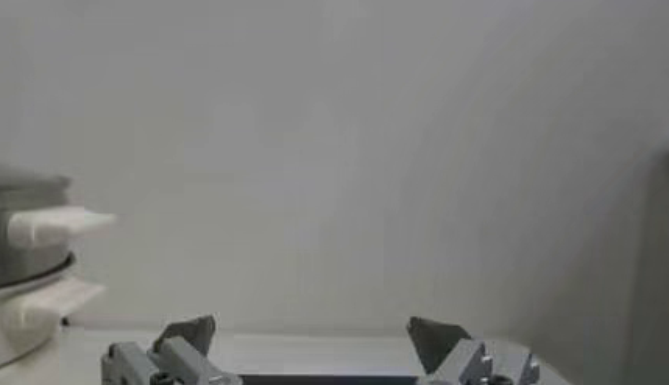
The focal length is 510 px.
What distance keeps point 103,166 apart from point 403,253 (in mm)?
441

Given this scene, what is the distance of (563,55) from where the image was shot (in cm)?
73.7

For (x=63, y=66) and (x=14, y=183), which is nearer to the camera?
(x=14, y=183)

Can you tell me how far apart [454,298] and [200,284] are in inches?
14.34

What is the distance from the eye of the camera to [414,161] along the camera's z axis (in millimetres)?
729

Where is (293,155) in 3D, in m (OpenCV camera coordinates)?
(-0.058, -0.052, 0.714)

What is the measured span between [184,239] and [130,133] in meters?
0.167

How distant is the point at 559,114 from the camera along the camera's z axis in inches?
29.24

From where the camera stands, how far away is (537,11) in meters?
0.730

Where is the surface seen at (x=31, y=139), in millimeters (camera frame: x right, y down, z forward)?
(-425, -75, 682)

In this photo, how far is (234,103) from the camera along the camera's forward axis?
703mm

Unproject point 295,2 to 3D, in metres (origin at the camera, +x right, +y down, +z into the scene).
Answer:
(-0.055, -0.259, 0.701)

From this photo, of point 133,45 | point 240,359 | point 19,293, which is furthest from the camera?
point 133,45

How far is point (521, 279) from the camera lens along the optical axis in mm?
753

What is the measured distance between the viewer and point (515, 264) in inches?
29.55

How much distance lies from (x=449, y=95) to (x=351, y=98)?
0.447ft

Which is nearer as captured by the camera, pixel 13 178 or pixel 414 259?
pixel 13 178

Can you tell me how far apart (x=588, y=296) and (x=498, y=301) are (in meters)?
0.132

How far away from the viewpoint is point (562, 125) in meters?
0.744

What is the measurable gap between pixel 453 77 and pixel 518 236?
243 millimetres

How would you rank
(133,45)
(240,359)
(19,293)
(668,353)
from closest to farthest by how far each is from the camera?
1. (19,293)
2. (240,359)
3. (133,45)
4. (668,353)

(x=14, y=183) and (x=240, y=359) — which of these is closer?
(x=14, y=183)

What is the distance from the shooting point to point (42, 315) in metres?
0.340
